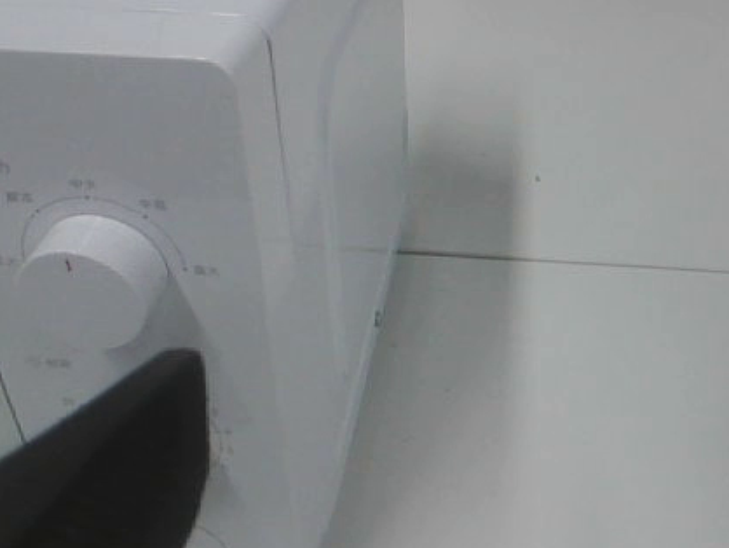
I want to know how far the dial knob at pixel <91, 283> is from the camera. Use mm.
246
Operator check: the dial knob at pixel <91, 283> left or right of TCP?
left
